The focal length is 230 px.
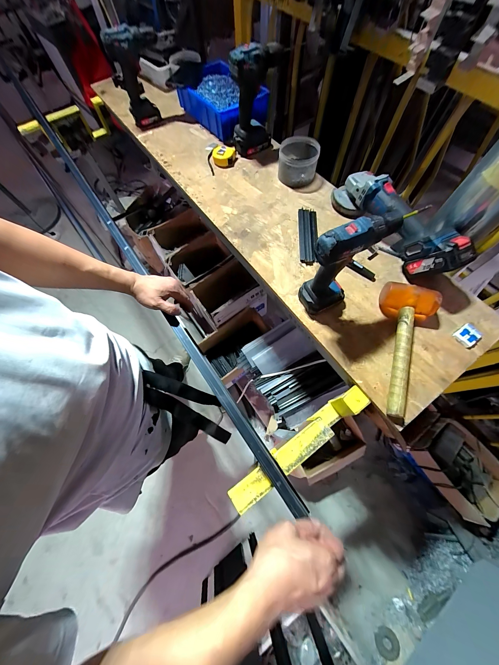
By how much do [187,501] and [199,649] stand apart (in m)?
1.163

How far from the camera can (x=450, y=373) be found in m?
0.478

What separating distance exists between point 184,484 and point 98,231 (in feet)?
7.324

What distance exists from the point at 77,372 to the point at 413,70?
926mm

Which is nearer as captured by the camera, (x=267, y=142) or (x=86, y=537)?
(x=267, y=142)

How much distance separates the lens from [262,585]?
26.1 centimetres

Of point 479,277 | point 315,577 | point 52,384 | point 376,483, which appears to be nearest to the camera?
point 52,384

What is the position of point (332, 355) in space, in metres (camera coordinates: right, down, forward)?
(0.182, 0.050, 0.506)

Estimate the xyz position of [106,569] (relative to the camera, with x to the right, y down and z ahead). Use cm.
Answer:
(-66.3, 109.9, 106.4)

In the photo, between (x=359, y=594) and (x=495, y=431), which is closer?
(x=359, y=594)

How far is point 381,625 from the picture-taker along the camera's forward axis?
1018 mm

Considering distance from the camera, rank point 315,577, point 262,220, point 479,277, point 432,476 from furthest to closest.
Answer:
point 432,476
point 479,277
point 262,220
point 315,577

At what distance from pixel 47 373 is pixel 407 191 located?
0.965 meters

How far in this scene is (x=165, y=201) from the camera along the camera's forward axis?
1.456m

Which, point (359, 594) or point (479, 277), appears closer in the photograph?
point (479, 277)

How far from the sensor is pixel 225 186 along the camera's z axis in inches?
27.99

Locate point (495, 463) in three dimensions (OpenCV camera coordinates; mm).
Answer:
(1117, 593, 1043)

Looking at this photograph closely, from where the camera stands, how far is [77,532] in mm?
1115

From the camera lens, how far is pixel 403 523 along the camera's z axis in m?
1.146

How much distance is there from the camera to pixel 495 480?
1.055 metres

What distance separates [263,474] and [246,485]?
0.036m

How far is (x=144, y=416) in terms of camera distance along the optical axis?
42.3 centimetres

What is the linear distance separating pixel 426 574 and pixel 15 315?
1750 millimetres
